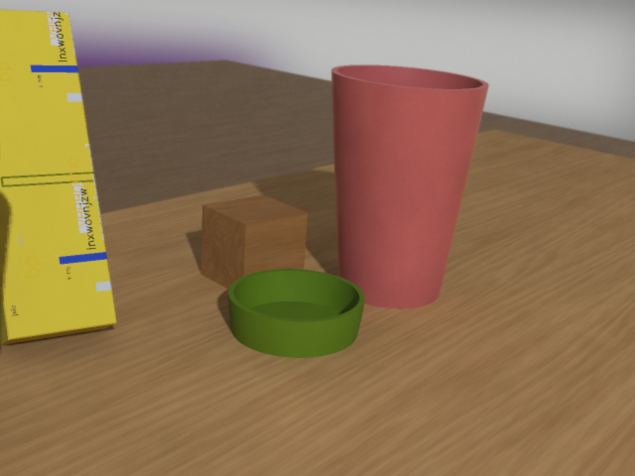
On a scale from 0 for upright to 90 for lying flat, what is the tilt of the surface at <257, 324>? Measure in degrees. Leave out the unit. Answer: 5
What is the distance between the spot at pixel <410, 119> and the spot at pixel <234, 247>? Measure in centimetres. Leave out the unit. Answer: 10.9
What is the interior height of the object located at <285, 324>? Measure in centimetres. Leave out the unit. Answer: 1.5
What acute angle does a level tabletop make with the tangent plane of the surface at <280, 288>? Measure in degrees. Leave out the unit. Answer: 84
